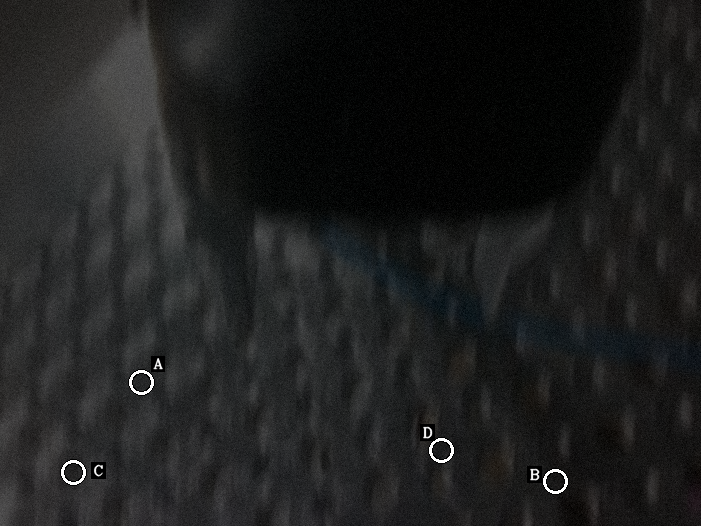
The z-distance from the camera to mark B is 156 mm.
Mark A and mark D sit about 92 mm from each other.
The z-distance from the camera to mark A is 198 mm.
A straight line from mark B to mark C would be 131 mm long.
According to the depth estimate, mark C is 187 mm from the camera.
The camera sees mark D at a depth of 166 mm.
